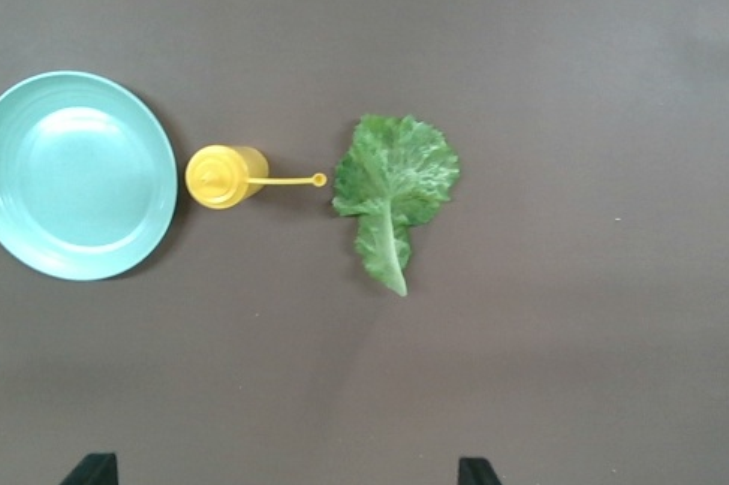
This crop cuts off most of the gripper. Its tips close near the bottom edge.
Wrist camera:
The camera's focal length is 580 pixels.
How far up or down in the gripper frame must the TCP shift to be aligned with the leaf near (398, 171)?
up: 9.9 centimetres
Depth reading at the leaf near (398, 171)?
about 55.8 centimetres
I need to center on the leaf near (398, 171). Shift left or right?
right
